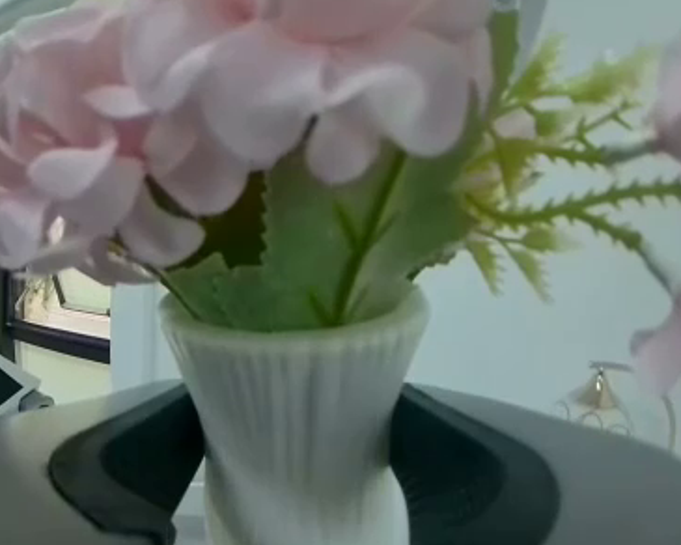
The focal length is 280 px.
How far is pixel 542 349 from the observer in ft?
1.82

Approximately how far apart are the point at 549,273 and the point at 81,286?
153.5 cm

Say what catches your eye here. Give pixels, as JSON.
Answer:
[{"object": "vase", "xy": [306, 508]}, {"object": "blooms", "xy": [288, 23]}]

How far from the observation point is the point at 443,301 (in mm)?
761

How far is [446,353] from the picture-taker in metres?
0.76

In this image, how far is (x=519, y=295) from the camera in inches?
25.32

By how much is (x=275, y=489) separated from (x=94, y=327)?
1.28 metres

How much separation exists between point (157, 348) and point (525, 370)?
0.92m

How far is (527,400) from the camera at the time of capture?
1.877 feet

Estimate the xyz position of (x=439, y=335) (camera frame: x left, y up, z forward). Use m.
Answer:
(-0.269, -0.170, 0.759)

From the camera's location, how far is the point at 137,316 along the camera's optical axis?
0.62 metres

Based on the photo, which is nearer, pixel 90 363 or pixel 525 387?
pixel 525 387

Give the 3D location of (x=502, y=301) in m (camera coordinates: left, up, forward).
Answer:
(-0.422, -0.078, 0.703)

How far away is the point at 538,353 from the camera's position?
565 mm

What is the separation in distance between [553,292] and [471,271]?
9.83 inches

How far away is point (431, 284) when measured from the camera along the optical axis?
758 mm
